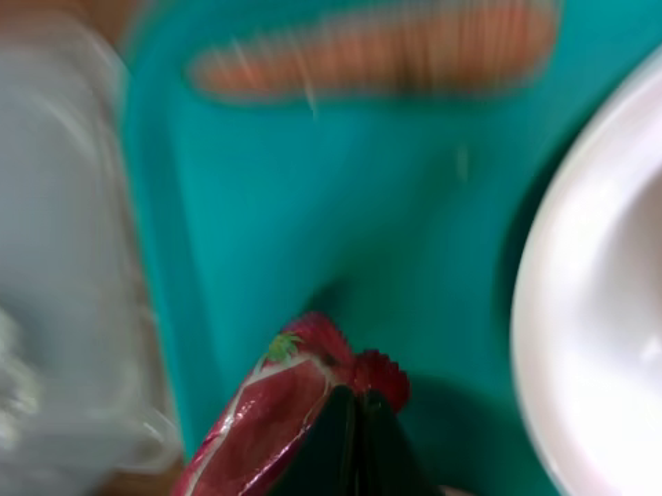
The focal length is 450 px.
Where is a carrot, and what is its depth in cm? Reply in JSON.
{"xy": [454, 47], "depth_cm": 12.2}
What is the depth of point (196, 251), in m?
0.182
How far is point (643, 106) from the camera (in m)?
0.117
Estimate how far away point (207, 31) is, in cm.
15.9
